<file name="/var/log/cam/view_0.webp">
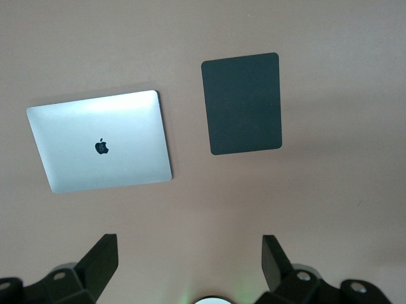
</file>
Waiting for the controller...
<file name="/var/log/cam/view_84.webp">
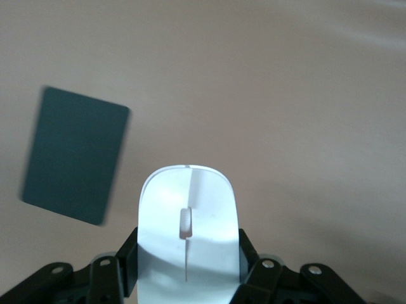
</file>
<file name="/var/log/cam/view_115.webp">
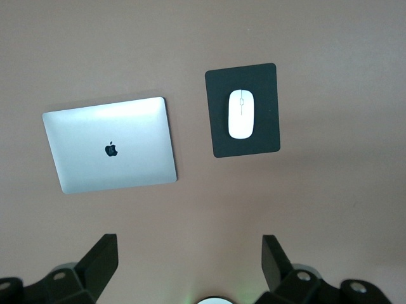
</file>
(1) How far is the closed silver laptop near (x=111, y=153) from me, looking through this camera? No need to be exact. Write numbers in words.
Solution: Sixty-one centimetres.
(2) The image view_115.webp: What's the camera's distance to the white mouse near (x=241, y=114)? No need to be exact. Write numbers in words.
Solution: Fifty-six centimetres.
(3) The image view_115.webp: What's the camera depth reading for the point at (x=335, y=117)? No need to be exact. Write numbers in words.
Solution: Fifty-eight centimetres.
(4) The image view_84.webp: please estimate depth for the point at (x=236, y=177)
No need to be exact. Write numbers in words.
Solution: Thirty-nine centimetres.
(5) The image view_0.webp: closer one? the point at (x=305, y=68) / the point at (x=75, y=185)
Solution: The point at (x=305, y=68).
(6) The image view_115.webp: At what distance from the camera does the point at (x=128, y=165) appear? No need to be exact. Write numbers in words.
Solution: Sixty-two centimetres.
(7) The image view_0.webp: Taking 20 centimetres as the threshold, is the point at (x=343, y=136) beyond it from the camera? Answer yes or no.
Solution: Yes.
